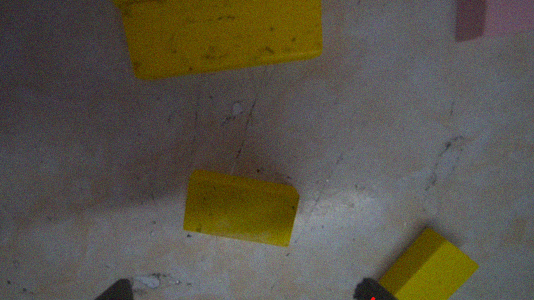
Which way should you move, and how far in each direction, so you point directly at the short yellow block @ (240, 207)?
0.2 cm left and 1.1 cm up
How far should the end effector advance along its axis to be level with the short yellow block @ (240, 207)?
3.9 cm
